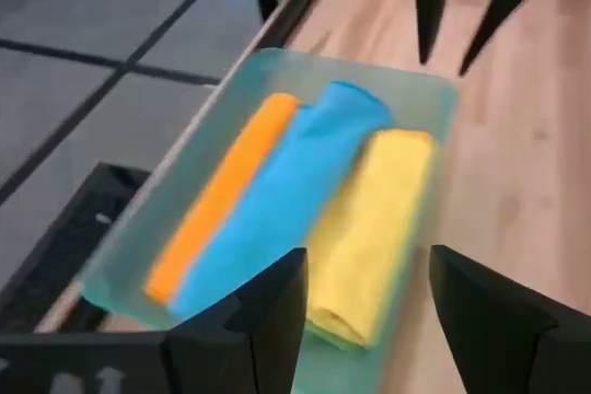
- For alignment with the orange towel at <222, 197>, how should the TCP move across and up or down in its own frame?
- In the gripper's frame, pointing the fingers straight at the orange towel at <222, 197> calls for a shift of 3.8 inches to the left and 1.4 inches down.
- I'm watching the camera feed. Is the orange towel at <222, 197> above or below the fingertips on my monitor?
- In the image, the orange towel at <222, 197> is above the fingertips.
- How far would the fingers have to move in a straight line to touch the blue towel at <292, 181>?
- About 5.1 inches straight-line.
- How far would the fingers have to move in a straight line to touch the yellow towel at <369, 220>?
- About 4.1 inches straight-line.
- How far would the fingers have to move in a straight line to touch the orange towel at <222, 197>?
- About 7.6 inches straight-line.
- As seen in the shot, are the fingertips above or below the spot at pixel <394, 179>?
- In the shot, the fingertips are below the spot at pixel <394, 179>.
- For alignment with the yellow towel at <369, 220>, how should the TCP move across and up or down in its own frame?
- Move 0.4 inches to the right and 1.1 inches down.
